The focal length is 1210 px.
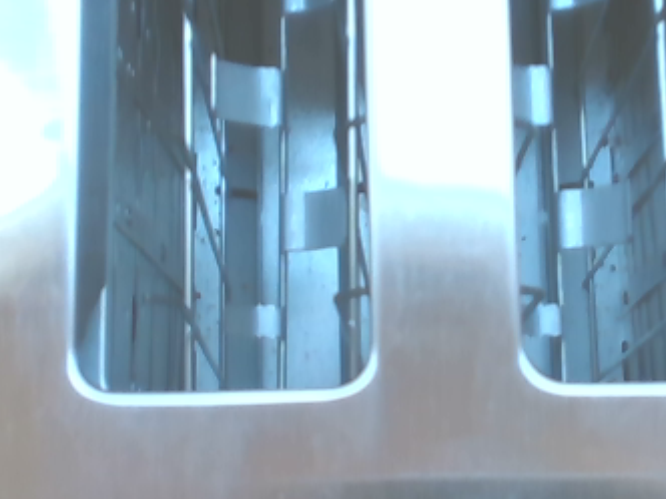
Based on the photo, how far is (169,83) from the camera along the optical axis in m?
0.209

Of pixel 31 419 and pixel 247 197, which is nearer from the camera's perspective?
pixel 31 419

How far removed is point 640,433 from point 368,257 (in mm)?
40

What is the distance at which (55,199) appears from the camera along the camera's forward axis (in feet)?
0.516

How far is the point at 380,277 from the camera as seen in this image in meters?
0.152

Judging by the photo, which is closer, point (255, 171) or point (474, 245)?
point (474, 245)

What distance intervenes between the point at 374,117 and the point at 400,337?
1.14 inches

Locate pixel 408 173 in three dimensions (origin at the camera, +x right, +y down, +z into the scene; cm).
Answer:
(1.0, -1.0, 15.5)

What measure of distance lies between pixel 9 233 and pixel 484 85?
63 millimetres

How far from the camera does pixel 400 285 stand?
0.152 m

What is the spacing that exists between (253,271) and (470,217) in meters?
0.148

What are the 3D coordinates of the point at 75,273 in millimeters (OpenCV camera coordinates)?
(-33, 3, 156)

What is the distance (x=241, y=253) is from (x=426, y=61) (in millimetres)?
145

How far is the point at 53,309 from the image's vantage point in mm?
154

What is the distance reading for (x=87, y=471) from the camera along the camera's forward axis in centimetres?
14.8

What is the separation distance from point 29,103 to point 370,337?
5.4 centimetres

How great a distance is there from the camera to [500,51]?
0.158 m

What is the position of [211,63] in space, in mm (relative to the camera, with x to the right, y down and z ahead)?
(-24, -36, 240)

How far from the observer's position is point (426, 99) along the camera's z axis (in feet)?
0.515

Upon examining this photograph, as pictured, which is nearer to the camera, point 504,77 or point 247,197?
point 504,77

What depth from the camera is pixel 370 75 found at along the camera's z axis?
0.158 meters
